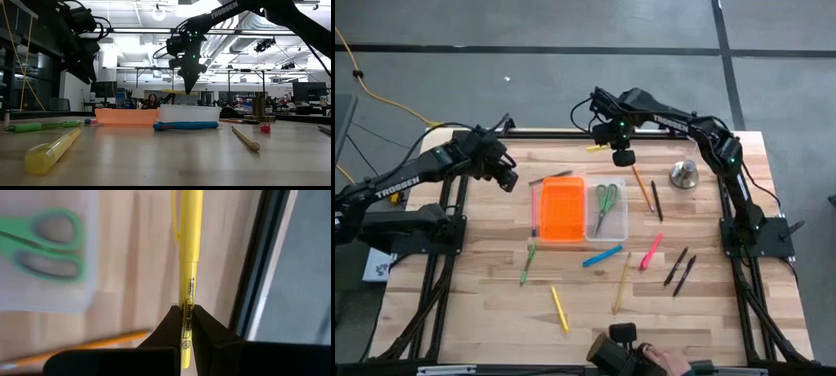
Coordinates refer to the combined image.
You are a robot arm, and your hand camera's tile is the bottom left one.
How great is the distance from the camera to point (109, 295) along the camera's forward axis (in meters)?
0.194

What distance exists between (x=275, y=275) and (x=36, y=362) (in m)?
0.320

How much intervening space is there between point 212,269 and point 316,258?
0.150 meters

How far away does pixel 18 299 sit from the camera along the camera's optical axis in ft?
0.591

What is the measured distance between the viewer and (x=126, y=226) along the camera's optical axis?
18.0 centimetres

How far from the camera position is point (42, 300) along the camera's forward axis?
0.184 metres

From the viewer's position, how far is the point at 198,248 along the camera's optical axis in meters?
0.092

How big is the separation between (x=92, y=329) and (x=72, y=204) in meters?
0.139

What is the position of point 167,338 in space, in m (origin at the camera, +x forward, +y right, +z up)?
(0.064, -0.001, -0.021)

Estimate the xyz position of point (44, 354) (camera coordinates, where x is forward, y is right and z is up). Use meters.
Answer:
(0.198, -0.149, -0.086)

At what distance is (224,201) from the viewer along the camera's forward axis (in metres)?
0.187

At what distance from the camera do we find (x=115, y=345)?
207mm

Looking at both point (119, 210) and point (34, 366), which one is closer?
point (119, 210)

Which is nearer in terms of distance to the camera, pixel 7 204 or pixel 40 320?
pixel 7 204

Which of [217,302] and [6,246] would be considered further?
[217,302]

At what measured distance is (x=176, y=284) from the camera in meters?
0.202

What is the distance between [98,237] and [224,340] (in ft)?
0.544
